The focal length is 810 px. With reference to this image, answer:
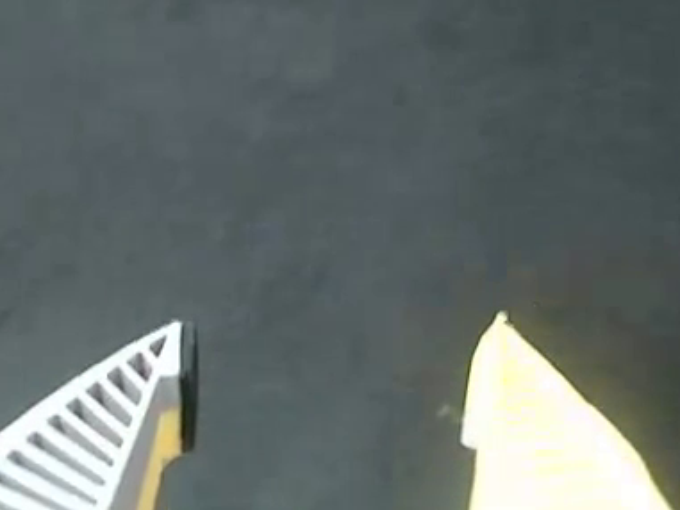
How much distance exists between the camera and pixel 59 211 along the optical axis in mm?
224

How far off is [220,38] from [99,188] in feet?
0.182

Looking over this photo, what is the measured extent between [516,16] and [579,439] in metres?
0.148

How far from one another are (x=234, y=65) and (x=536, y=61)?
80 millimetres

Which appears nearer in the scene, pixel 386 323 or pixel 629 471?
pixel 629 471

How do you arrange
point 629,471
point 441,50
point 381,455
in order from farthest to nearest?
point 441,50
point 381,455
point 629,471

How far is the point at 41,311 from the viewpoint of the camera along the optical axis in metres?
0.218

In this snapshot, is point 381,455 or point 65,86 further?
point 65,86

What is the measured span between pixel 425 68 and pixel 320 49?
0.029 metres

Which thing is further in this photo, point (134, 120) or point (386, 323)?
point (134, 120)

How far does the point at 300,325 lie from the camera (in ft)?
0.680

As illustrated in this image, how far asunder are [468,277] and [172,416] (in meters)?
0.110

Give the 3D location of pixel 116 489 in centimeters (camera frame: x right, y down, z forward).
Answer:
(-2.5, 2.6, 9.0)

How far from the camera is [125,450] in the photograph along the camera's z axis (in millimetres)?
95

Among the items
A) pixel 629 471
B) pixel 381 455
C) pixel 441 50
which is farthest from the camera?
pixel 441 50

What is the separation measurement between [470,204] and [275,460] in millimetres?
80

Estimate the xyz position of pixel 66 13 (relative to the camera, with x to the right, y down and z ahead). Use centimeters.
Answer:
(-8.3, -7.4, 23.8)

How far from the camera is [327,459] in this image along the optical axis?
0.199 meters

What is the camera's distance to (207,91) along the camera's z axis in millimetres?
225

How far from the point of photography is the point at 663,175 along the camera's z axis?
0.204 m

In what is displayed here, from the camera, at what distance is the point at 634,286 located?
0.653 feet

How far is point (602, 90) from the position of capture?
0.690 feet

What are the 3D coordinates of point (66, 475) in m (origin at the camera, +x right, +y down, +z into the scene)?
(-0.030, 0.025, 0.089)
